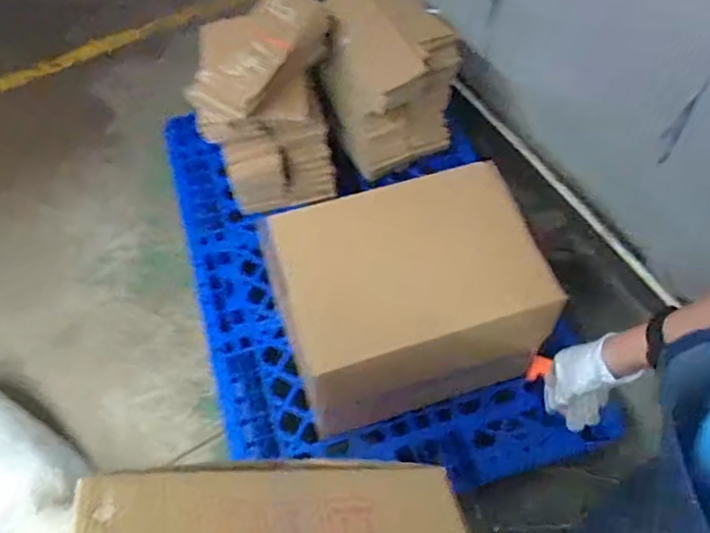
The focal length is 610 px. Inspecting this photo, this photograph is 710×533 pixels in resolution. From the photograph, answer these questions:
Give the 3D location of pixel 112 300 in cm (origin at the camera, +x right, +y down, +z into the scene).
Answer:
(-70.3, 9.9, 175.9)

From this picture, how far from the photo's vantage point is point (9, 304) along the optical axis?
180.5 centimetres

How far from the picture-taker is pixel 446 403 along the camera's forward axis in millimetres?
1350

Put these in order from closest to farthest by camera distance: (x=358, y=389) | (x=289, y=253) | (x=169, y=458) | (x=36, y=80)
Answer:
(x=289, y=253), (x=358, y=389), (x=169, y=458), (x=36, y=80)

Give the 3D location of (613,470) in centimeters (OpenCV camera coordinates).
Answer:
(53.2, 41.9, 124.5)

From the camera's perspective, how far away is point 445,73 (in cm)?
162.2

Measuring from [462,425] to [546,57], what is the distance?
108.5 cm

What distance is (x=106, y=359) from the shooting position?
1.62 meters

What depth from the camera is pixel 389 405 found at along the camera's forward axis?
53.53 inches

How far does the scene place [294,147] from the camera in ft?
5.18

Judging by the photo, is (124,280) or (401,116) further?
(124,280)

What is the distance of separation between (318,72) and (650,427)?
111.0cm

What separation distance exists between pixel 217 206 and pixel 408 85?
0.64m

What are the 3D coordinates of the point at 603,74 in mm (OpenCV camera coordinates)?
(701, -542, 1711)

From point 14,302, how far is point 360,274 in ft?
3.92

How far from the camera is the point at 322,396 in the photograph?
1.34m

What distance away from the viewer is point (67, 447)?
1427 millimetres

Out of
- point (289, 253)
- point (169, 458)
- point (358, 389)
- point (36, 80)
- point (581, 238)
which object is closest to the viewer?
point (289, 253)

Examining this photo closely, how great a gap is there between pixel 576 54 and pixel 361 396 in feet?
3.71

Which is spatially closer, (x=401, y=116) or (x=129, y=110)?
(x=401, y=116)

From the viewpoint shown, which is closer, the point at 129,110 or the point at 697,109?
the point at 697,109

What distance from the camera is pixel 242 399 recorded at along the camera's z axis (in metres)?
1.37

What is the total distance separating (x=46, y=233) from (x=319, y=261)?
1.18 meters
